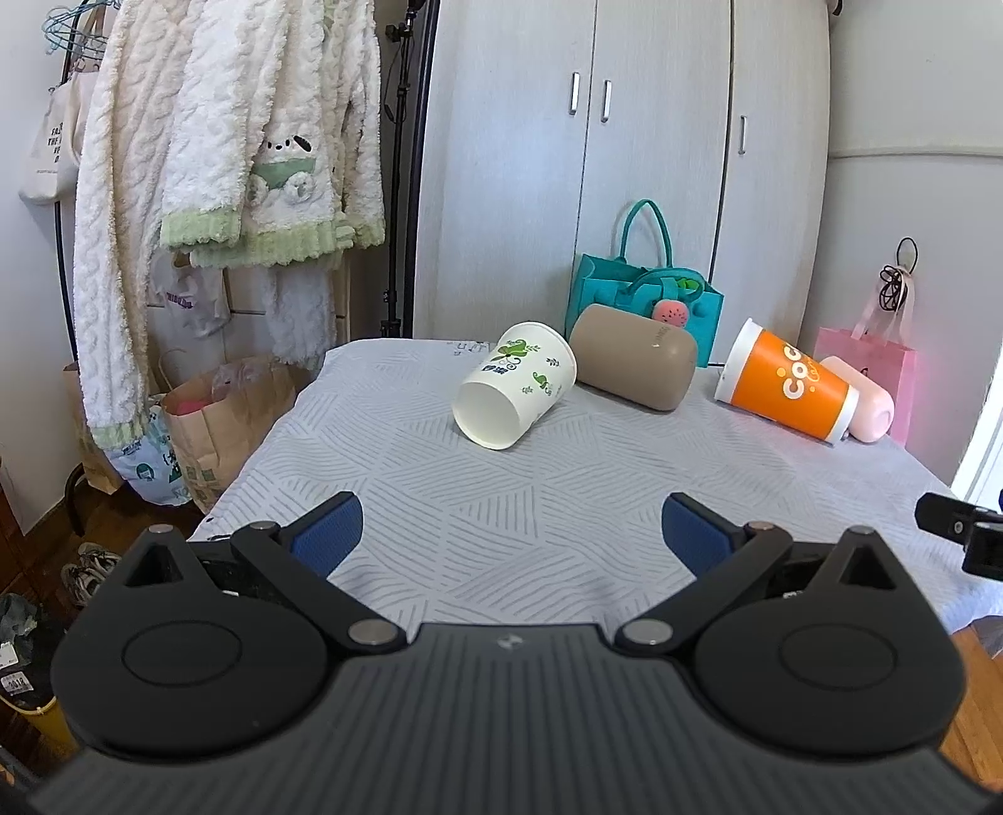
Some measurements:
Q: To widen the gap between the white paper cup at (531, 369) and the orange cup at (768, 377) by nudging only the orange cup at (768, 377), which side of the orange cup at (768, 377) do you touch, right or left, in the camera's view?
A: left
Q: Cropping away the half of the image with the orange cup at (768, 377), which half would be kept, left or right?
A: left
